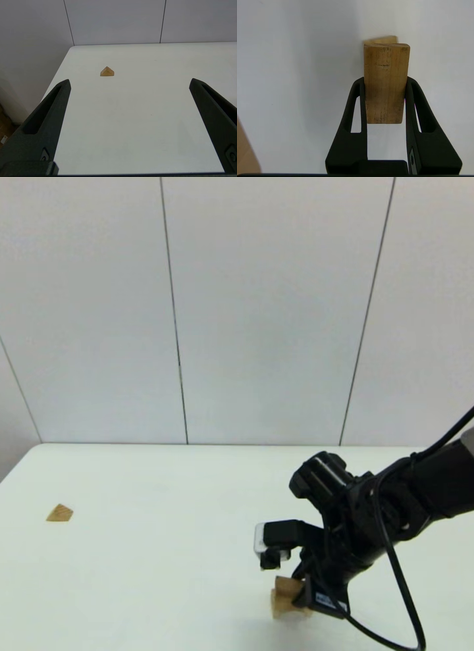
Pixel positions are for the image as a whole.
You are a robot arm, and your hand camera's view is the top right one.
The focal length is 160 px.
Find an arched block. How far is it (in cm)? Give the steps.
Pixel: (380, 39)
Opposite edges: (363, 40), (397, 39)
Size in the image = √((397 - 363)² + (40 - 39)²) = 34 px
Physical size ≈ 4.3 cm
Depth = focal length × physical size / size in the image = 160 × 4.3 / 34 = 20.2 cm
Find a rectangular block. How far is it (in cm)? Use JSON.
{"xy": [386, 83], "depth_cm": 12.0}
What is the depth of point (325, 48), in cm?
19.5
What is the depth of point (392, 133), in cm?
23.6
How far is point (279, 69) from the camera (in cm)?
19.8
